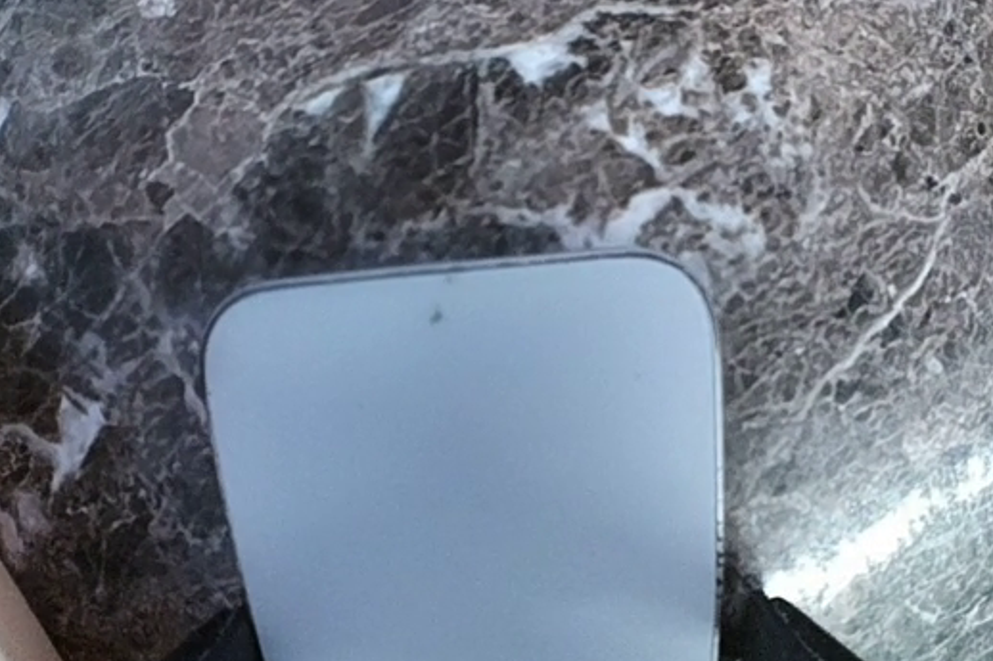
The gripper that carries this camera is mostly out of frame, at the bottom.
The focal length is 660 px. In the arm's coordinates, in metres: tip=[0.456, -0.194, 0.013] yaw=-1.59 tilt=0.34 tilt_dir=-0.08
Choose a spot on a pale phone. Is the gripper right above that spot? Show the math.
Pale phone: at (470, 506)
Going straight down, the gripper lands at: (506, 646)
Offset right in the image ≈ -0.005 m
Offset up in the image ≈ 0.027 m
Image right, in the arm's axes = (cos(yaw), sin(yaw)) = (cos(-1.59), sin(-1.59)) = (-0.019, -1.000)
Image up, in the arm's axes = (-sin(yaw), cos(yaw)) = (1.000, -0.019)
Move = offset right * image right + offset up * image up = -0.005 * (-0.019, -1.000) + 0.027 * (1.000, -0.019) = (0.027, 0.004) m
Goal = tip + move = (0.456, -0.194) + (0.027, 0.004) = (0.483, -0.190) m
Distance to move = sqrt(0.027^2 + 0.004^2) = 0.027 m
Lined up (within 0.02 m)? 0.027 >= 0.02, so no
